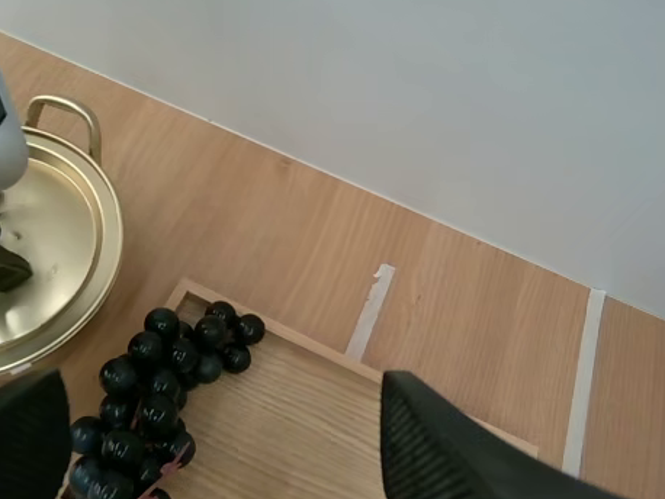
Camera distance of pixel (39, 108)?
Pixel (39, 108) has a depth from the camera of 358 millimetres.
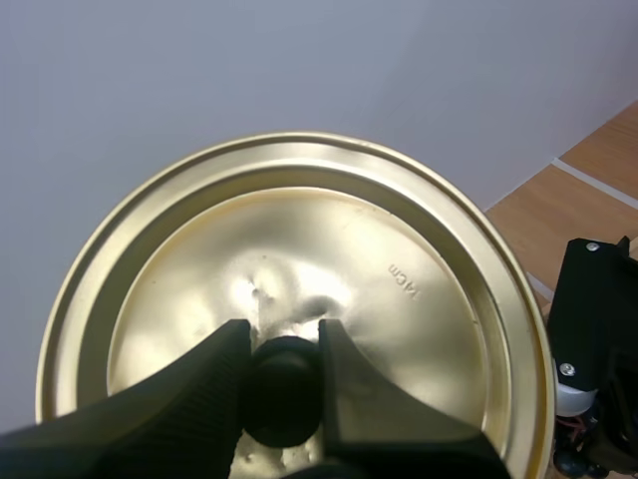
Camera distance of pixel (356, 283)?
Pixel (356, 283) has a depth from the camera of 140 millimetres.
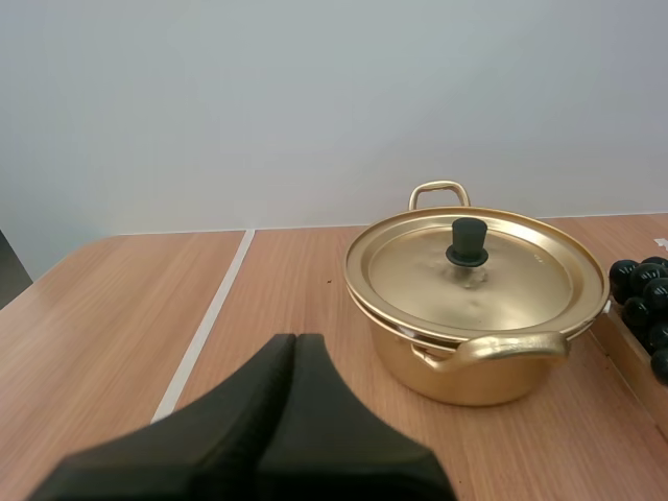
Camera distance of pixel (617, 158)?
Pixel (617, 158) has a depth from the camera of 440 millimetres.
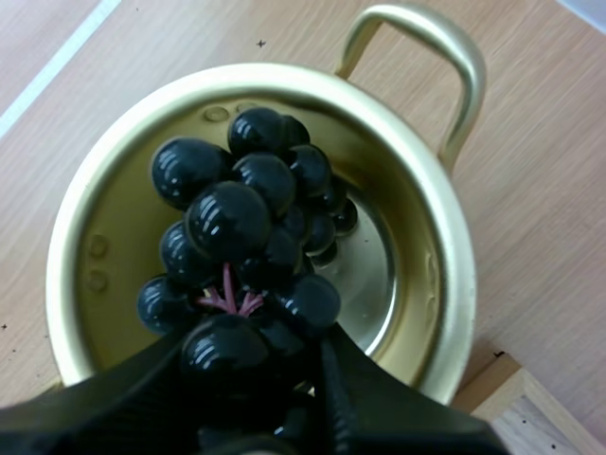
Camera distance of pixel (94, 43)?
Pixel (94, 43) has a depth from the camera of 242 millimetres.
